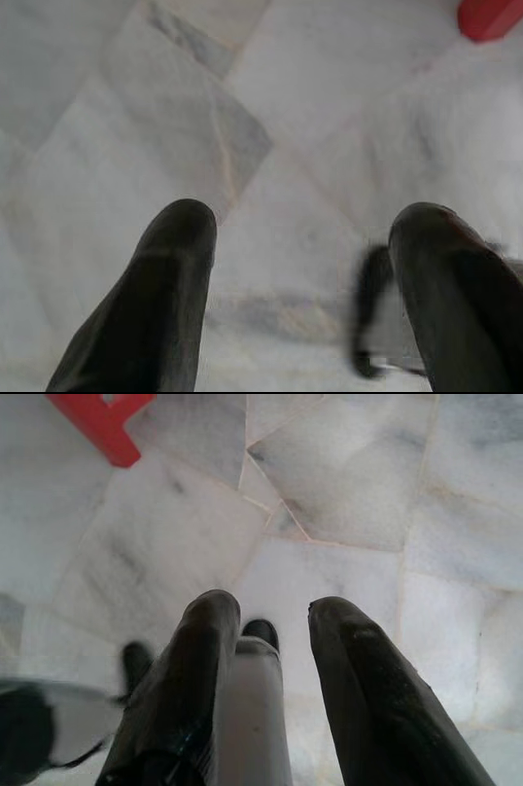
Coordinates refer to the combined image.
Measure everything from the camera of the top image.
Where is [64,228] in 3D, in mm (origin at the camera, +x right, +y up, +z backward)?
(-317, -52, -679)

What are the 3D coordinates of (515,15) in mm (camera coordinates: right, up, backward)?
(342, 243, -557)

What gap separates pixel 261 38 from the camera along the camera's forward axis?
661 mm

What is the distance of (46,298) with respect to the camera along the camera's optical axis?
67.4cm

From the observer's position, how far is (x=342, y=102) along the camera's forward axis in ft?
2.099

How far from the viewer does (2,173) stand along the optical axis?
701 mm

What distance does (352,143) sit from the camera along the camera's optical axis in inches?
24.96

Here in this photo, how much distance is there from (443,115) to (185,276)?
63.7 centimetres

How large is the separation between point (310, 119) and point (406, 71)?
16.2 cm

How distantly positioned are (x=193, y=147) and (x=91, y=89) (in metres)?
0.201

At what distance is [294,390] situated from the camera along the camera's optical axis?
618 millimetres

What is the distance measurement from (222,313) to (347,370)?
0.206 meters

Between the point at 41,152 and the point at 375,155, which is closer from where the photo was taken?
the point at 375,155

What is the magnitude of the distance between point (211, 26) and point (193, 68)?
0.238 feet

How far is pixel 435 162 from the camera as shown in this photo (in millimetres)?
622

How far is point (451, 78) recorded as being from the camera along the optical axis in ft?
2.055

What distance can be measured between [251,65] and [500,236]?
0.458 meters

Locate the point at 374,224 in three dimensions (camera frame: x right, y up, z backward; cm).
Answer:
(16.9, -4.3, -62.3)

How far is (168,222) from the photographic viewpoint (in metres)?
0.091
